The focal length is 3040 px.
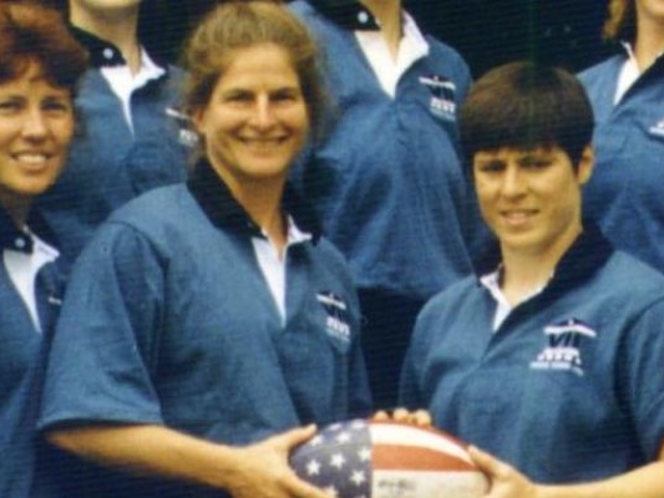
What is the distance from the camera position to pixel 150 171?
4817 millimetres

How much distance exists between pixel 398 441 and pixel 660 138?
792 millimetres

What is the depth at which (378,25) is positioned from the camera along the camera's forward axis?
4941 mm

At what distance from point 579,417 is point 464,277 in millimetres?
494

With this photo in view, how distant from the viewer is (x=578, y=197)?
15.0 feet

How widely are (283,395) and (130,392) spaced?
0.75 ft

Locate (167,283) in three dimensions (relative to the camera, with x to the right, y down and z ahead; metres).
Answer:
(-0.24, 0.05, 4.47)

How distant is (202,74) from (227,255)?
11.5 inches

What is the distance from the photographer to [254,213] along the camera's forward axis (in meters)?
4.59

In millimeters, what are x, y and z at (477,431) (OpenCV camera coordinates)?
(216, 270, 4503)

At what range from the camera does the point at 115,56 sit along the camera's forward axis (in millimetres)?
4896

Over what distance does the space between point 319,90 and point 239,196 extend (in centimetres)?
22

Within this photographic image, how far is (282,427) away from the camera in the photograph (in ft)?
14.7

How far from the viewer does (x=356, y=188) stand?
483 centimetres

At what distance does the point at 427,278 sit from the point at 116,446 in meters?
0.67

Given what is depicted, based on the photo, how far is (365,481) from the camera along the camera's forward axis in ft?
13.9

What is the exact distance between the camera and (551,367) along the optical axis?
4472 mm

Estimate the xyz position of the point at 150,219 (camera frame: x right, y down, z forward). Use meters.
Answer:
(-0.27, -0.04, 4.50)
